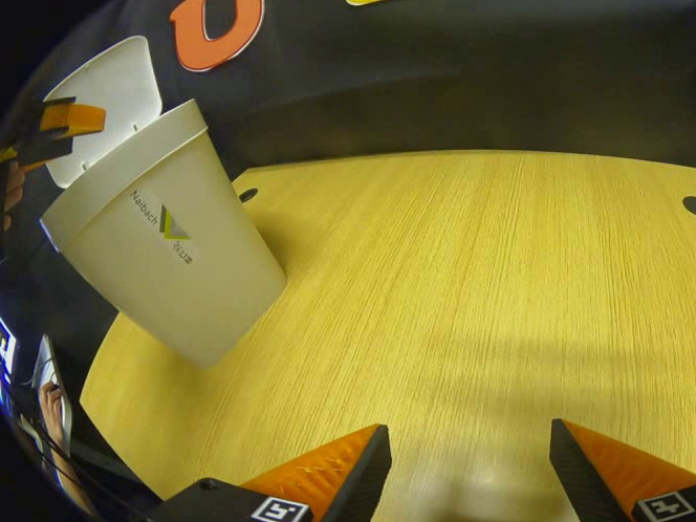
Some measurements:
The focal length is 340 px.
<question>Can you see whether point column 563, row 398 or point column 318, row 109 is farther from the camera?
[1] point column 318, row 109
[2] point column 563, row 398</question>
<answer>[1] point column 318, row 109</answer>
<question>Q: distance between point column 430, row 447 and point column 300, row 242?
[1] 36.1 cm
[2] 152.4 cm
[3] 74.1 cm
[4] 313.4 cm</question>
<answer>[1] 36.1 cm</answer>
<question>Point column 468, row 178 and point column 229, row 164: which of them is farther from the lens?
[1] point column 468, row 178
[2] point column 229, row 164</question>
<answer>[2] point column 229, row 164</answer>
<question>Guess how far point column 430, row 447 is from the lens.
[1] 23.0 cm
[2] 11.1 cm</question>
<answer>[1] 23.0 cm</answer>
